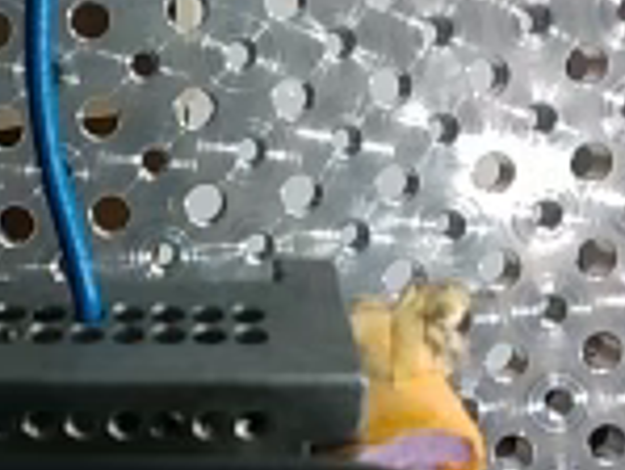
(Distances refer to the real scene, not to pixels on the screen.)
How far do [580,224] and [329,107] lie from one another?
5.9 centimetres

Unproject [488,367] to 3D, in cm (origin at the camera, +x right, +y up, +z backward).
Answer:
(3.7, -2.8, -27.7)

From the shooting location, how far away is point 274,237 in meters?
0.266

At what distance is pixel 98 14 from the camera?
25.5cm

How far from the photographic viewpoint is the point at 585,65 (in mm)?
275

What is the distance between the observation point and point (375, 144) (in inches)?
10.53

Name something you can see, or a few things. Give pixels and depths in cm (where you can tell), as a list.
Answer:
- blue cable [48, 35]
- black connector [111, 342]: 11.1 cm

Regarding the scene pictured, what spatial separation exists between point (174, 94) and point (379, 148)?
1.76 inches

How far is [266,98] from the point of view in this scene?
0.262 m

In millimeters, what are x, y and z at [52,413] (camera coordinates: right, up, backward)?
(-23, -16, -107)

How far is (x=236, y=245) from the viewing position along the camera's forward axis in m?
0.265

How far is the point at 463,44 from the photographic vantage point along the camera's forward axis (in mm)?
269

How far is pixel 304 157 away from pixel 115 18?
4.9 cm

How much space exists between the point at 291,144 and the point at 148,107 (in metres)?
0.031

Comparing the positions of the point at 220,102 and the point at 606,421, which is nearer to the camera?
the point at 220,102

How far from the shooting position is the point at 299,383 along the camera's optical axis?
0.359ft
